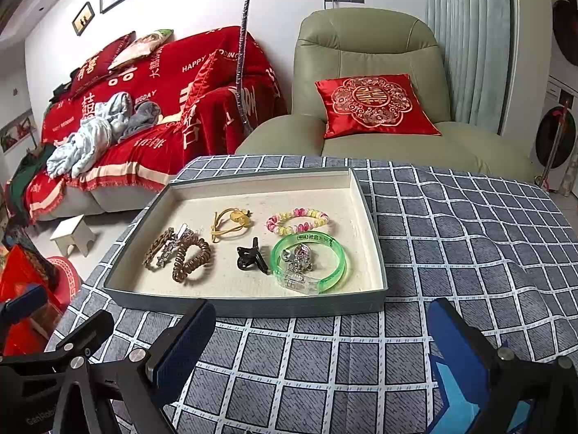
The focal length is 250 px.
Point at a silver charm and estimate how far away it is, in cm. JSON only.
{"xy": [298, 261], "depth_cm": 25.6}
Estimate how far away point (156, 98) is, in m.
1.18
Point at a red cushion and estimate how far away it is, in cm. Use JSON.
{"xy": [371, 103], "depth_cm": 82.1}
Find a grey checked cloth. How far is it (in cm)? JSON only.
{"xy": [330, 396], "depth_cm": 15.9}
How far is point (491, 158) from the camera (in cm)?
63.6
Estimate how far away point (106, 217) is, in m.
1.26
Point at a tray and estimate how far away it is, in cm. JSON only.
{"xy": [346, 216], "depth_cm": 31.7}
